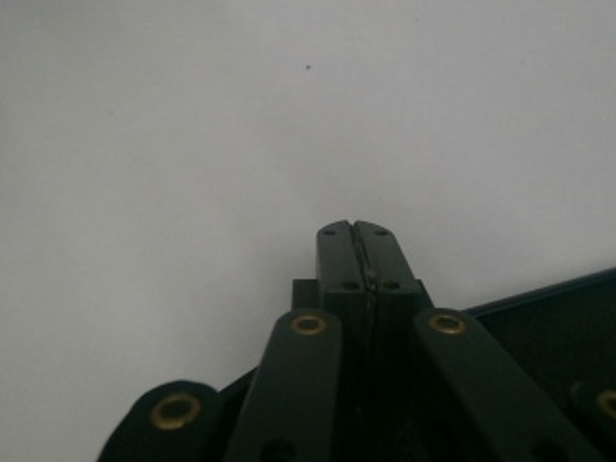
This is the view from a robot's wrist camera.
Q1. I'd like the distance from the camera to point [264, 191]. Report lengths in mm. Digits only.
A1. 127

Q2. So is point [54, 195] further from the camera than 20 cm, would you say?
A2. No.

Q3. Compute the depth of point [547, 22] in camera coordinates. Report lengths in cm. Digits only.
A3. 16.4

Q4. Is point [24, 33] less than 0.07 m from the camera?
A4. No.

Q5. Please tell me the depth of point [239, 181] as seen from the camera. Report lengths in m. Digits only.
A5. 0.128

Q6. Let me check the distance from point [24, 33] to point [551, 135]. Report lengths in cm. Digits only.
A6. 19.0

